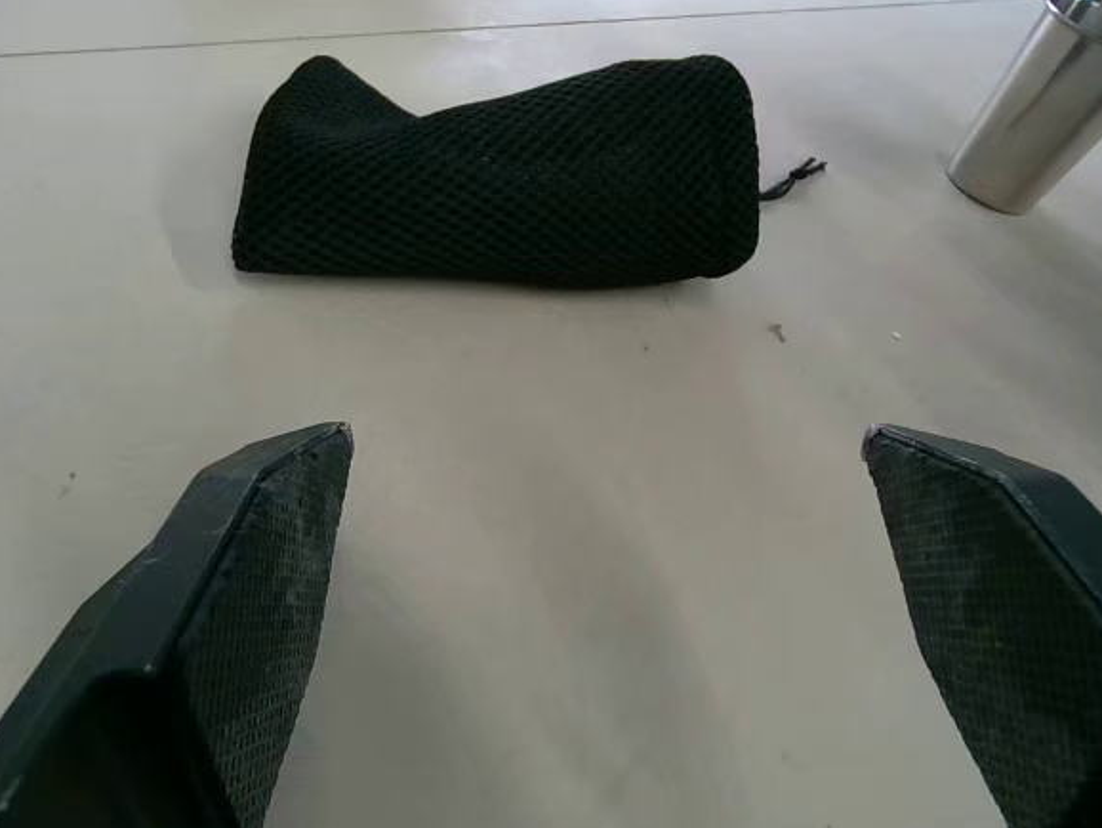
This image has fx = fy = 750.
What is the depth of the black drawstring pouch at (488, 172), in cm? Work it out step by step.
Actual span ≈ 14.1 cm
Edges: (246, 173), (755, 171)
Span in the image = √((755 - 246)² + (173 - 171)²) = 509 px
Distance from the camera = focal length × actual span / span in the image = 750 × 14.1 / 509 = 20.8 cm
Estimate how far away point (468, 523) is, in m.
0.157
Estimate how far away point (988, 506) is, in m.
0.074
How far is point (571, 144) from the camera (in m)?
0.210
